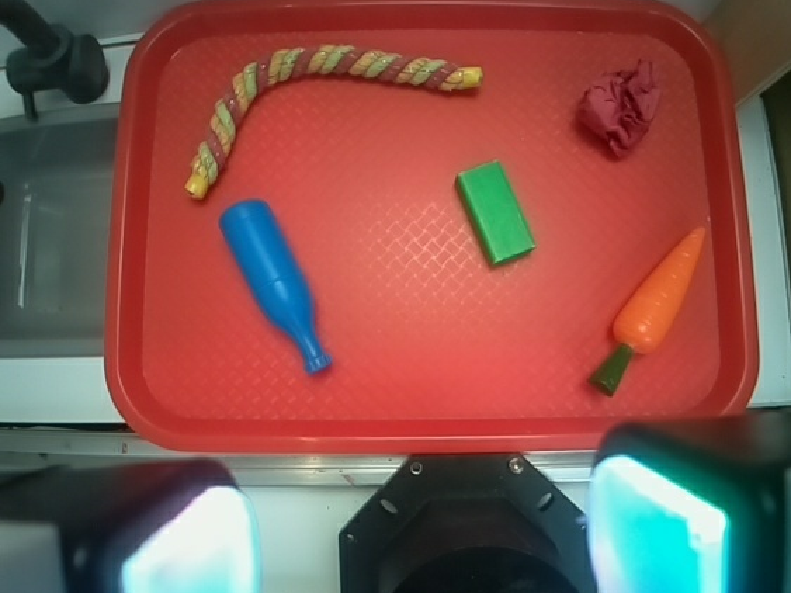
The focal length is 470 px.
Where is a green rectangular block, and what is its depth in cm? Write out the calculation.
Location: (493, 214)
Edge pixels: (475, 168), (515, 259)
Span in the image = √((515 - 475)² + (259 - 168)²) = 99 px
True span ≈ 6.2 cm
Depth = focal length · true span / span in the image = 470 · 6.2 / 99 = 29.4 cm
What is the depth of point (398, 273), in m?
0.298
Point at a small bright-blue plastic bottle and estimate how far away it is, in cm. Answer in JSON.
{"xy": [276, 278], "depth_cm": 26.5}
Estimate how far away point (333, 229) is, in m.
0.299
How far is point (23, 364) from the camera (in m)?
0.293
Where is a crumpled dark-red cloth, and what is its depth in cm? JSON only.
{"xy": [620, 104], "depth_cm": 28.0}
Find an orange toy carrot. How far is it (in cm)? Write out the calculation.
Location: (652, 305)
Edge pixels: (631, 296), (672, 323)
Span in the image = √((672 - 631)² + (323 - 296)²) = 49 px
True span ≈ 3.0 cm
Depth = focal length · true span / span in the image = 470 · 3.0 / 49 = 28.8 cm
